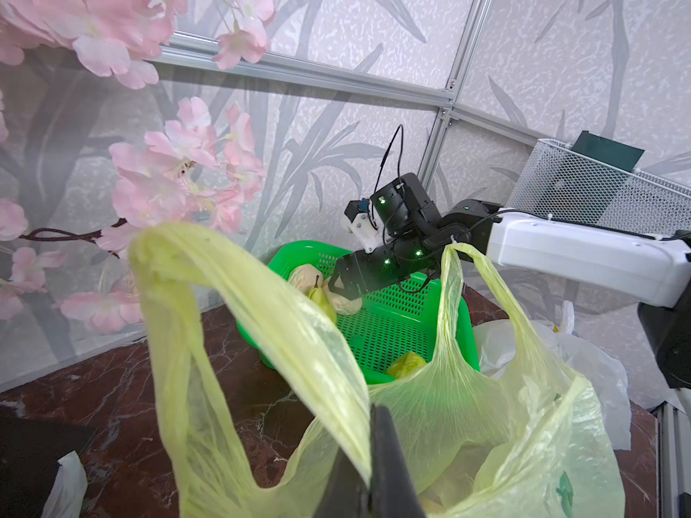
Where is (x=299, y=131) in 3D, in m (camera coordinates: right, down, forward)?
(-0.081, -0.216, 0.535)

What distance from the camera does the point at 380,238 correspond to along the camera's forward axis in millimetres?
476

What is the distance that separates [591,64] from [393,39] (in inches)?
15.87

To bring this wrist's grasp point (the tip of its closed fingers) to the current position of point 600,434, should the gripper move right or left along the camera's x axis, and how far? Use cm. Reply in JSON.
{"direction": "right", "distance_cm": 14.6}

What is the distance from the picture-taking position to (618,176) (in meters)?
0.496

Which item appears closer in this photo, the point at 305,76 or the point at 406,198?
the point at 406,198

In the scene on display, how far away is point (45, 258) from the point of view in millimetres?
253

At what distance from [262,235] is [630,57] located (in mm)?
771

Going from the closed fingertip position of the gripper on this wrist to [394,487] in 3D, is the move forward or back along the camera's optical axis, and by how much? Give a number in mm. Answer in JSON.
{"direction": "back", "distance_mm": 33}

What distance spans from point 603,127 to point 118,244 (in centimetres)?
79.5

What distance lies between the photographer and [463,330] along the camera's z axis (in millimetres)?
499

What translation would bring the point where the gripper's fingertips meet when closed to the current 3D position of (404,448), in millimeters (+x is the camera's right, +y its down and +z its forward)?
(25, 51, 68)

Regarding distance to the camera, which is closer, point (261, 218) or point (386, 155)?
point (261, 218)

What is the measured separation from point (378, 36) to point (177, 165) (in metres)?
0.500

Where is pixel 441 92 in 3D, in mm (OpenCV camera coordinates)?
(234, -378, 684)

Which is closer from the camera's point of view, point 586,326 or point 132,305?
point 132,305

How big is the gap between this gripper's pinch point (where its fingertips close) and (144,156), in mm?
199

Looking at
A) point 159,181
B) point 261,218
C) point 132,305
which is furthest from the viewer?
point 261,218

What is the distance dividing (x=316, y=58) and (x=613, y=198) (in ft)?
1.957

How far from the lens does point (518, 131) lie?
2.102ft

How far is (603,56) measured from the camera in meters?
0.522

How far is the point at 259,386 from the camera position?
459mm

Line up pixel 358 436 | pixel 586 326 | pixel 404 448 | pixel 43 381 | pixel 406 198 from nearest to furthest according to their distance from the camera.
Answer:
1. pixel 358 436
2. pixel 404 448
3. pixel 406 198
4. pixel 43 381
5. pixel 586 326

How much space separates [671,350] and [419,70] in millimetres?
639

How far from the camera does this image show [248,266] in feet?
0.254

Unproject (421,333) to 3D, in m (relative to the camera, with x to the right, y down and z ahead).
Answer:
(0.162, 0.146, 0.598)

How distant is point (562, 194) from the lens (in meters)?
0.553
